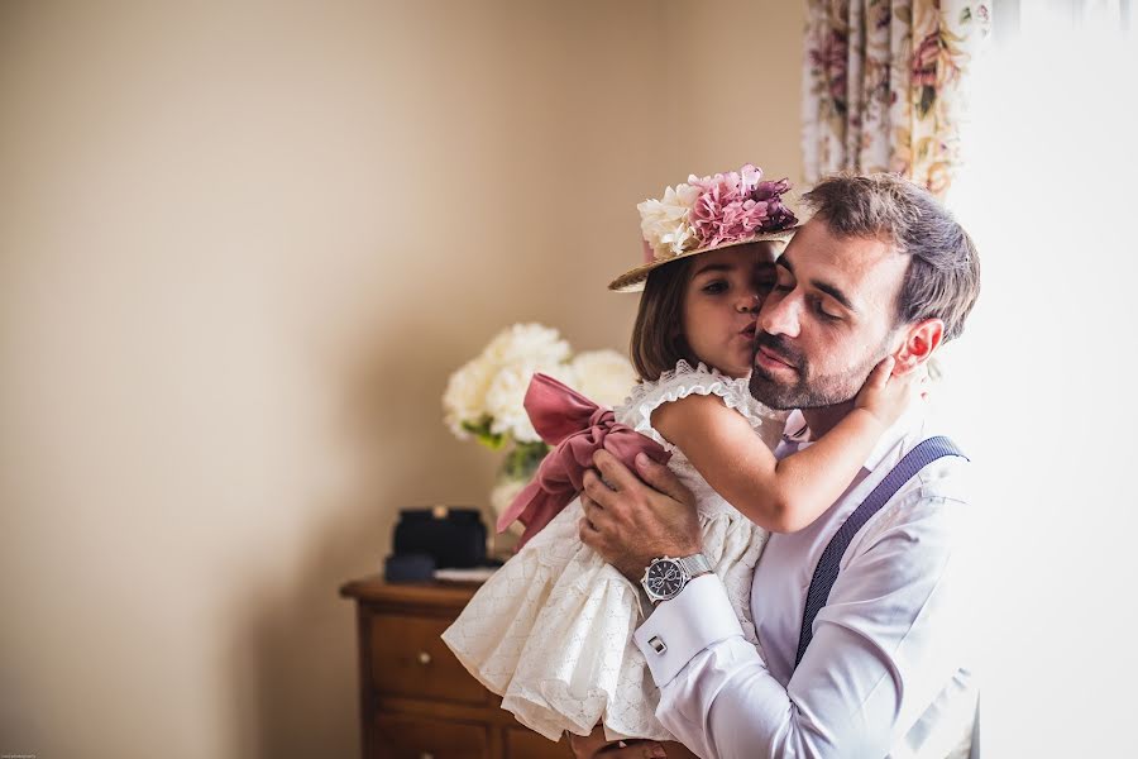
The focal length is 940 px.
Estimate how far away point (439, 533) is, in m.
2.93
